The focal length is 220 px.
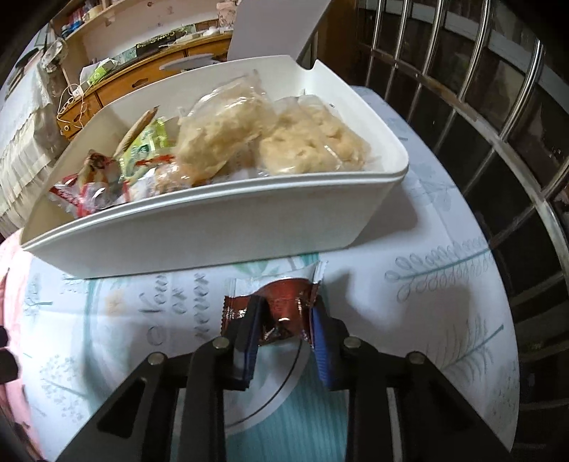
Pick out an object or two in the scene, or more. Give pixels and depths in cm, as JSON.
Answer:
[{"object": "white bin", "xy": [213, 227], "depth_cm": 10.8}, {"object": "tablecloth", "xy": [445, 320], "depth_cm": 13.4}, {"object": "green packet", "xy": [146, 141], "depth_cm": 15.3}, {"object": "dark red foil snack packet", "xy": [281, 310], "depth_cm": 11.0}]

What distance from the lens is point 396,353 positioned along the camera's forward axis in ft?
0.42

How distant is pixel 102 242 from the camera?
100 mm

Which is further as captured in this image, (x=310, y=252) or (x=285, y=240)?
(x=310, y=252)

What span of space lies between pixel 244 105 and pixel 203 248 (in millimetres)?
95

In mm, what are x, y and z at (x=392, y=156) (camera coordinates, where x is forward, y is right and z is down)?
(102, 59, -48)

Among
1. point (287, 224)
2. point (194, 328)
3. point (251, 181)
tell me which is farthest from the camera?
point (194, 328)

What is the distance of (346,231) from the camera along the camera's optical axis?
0.446ft

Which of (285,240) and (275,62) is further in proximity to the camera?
(275,62)

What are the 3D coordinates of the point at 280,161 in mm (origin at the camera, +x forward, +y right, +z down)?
(113, -3, -45)

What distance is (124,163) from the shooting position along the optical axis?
0.17m

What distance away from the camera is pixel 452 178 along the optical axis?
1.105ft

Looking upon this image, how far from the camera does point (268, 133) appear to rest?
12.4cm

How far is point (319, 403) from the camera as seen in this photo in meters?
0.12

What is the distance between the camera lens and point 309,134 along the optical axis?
114mm

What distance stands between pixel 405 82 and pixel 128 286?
649 millimetres

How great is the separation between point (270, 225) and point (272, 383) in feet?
0.34

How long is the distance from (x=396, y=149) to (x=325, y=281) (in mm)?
102
